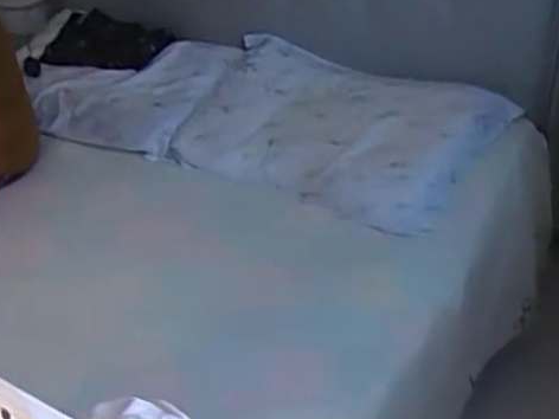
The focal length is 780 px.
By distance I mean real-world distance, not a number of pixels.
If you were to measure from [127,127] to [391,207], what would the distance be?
60.4cm

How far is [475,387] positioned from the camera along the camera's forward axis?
4.739 feet

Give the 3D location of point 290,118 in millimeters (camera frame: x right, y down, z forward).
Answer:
(22, -180, 1548)

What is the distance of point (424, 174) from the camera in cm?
140.4

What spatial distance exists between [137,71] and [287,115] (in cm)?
38.7

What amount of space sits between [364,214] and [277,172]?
19.9 centimetres

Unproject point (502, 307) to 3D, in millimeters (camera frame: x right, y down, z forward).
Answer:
(442, 193, 1545)

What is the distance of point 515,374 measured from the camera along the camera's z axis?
61.26 inches

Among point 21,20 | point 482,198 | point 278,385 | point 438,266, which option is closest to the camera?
point 278,385

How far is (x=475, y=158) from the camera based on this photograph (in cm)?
139.2

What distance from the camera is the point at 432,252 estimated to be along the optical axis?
130.4 centimetres

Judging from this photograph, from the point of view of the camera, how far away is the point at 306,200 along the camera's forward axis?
1446 mm

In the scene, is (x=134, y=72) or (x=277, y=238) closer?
(x=277, y=238)

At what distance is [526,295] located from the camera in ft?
5.22

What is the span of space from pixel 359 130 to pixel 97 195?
22.83 inches

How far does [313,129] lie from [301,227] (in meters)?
0.20

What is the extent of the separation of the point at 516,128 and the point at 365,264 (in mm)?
405

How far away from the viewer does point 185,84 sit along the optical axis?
1.67 meters

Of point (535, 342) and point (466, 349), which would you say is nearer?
point (466, 349)

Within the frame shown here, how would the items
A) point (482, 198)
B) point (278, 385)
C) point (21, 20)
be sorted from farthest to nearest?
1. point (21, 20)
2. point (482, 198)
3. point (278, 385)

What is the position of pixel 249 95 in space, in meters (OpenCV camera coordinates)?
(-0.062, -0.236, 1.610)

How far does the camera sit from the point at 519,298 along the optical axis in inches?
62.38

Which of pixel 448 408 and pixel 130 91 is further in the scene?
pixel 130 91
